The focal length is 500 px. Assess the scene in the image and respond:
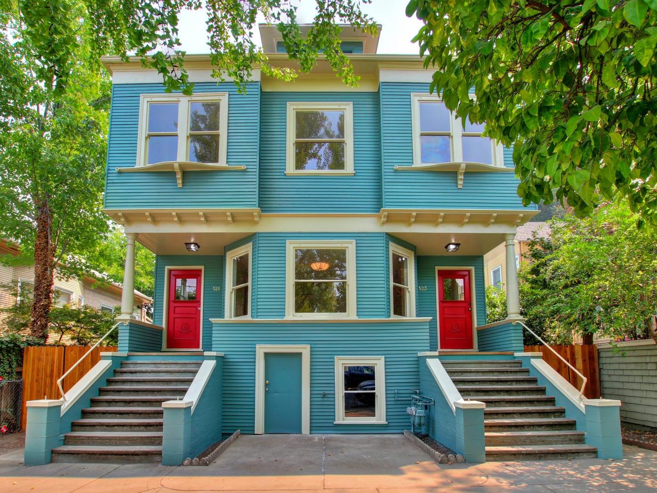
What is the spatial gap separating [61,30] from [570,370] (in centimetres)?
1135

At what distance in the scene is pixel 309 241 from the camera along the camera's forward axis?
10.1 metres

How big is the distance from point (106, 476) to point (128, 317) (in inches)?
157

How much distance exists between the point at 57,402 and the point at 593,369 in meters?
10.5

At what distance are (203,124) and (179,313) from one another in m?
4.36

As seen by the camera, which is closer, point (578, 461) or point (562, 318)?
point (578, 461)

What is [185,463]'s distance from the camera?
6917 mm

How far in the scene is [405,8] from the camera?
14.7ft

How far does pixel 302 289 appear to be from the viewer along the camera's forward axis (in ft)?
32.8

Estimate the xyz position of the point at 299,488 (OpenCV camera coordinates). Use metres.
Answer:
(-0.35, 2.87, 5.95)

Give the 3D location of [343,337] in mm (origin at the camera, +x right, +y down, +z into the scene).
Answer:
(278, 1742, 9575)

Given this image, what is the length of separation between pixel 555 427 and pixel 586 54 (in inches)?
233

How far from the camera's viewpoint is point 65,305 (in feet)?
45.7

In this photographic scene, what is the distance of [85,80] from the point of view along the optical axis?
44.5 ft

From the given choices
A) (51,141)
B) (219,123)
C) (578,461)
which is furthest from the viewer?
(51,141)

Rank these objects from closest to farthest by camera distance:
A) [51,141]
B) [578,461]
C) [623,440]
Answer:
[578,461], [623,440], [51,141]

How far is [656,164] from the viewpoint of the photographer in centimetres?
393

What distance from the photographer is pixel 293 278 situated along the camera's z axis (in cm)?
999

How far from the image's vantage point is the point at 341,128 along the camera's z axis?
35.2 ft

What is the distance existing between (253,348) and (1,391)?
5073 millimetres

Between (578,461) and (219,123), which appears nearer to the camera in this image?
(578,461)

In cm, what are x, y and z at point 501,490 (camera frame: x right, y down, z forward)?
(199, 281, 585)
